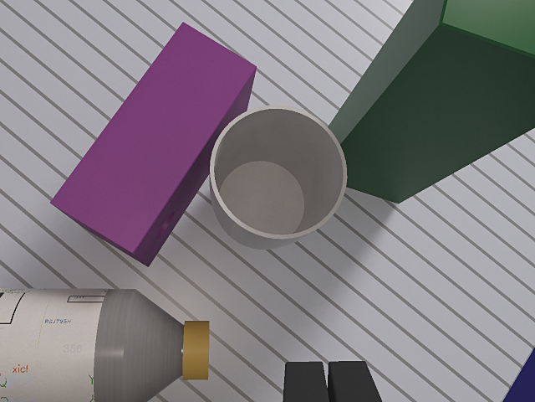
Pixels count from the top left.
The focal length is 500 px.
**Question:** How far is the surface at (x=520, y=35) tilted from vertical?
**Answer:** 90 degrees

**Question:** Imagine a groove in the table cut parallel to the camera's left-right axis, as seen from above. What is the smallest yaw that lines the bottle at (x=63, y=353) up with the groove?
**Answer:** 0 degrees

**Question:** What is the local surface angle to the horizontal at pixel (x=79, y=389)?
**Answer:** 29 degrees

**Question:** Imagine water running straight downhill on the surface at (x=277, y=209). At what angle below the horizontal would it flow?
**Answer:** 0 degrees

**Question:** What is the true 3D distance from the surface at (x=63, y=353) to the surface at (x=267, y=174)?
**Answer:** 15.7 cm

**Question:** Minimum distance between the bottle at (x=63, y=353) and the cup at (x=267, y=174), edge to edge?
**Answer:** 4.6 cm

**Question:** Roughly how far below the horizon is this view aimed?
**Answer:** 75 degrees

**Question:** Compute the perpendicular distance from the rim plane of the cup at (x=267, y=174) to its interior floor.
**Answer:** 7.4 cm

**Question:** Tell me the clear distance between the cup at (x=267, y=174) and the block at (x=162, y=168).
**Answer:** 0.4 cm

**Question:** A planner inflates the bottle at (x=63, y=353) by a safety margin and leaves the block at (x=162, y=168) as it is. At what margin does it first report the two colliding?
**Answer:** 1.5 cm

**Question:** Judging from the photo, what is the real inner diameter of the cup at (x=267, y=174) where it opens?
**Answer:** 6.4 cm

